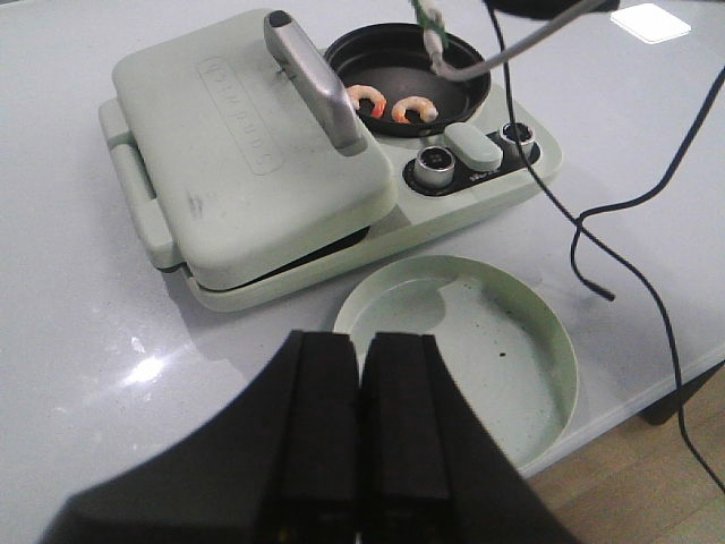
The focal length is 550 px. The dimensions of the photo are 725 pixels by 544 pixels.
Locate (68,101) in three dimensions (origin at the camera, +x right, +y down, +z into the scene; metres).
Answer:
(-0.323, -0.159, 0.614)

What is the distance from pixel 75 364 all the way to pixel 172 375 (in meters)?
0.074

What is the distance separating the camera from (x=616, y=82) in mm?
678

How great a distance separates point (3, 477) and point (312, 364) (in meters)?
0.377

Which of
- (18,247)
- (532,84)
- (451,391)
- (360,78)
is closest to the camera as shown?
(451,391)

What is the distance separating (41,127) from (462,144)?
0.440 meters

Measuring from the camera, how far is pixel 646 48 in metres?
0.727

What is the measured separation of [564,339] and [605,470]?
31.70 inches

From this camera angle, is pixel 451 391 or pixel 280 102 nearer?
pixel 451 391

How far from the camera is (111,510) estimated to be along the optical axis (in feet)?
0.202

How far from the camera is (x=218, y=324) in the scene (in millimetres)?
448

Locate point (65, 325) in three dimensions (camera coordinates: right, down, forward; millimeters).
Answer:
(-235, 62, 442)

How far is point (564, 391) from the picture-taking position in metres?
0.415

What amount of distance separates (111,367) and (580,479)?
0.957 m

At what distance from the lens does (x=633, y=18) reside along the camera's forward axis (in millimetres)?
769

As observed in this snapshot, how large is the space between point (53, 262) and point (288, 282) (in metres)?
0.217

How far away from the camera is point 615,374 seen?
436 mm

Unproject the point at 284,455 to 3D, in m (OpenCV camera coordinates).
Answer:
(-0.011, 0.029, 0.077)

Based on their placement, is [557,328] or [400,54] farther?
[400,54]

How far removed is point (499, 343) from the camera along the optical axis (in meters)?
0.443

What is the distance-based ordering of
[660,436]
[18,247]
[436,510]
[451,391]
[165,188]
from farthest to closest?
[660,436]
[18,247]
[165,188]
[451,391]
[436,510]

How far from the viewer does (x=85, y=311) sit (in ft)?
1.480

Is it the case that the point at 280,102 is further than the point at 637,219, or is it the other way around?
the point at 637,219
